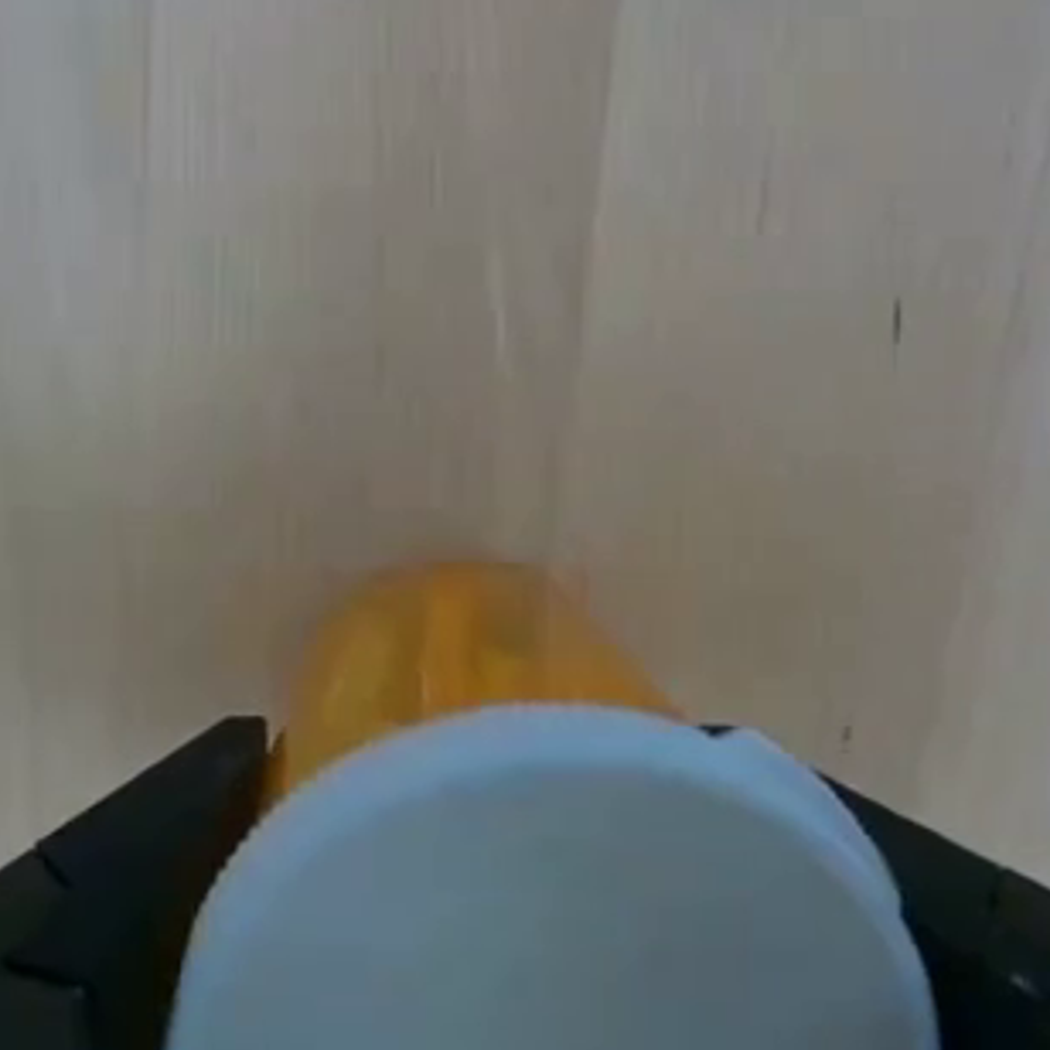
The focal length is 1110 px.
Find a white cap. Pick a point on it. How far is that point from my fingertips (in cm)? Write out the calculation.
Where the fingertips would meet: at (482, 779), depth ≈ 11.0 cm
White cap: at (557, 973), depth ≈ 5.9 cm
Ahead = object depth - fingertip depth = 5.9 - 11.0 = -5.1 cm
Right of the fingertips ≈ -0.1 cm
Down from the fingertips ≈ 0.2 cm
Distance = √(ahead² + right² + down²) = √((-5.1)² + (-0.1)² + 0.2²) = 5.1 cm
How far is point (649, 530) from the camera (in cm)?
12.2
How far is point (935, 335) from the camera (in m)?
0.12
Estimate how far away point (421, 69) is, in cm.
11.1
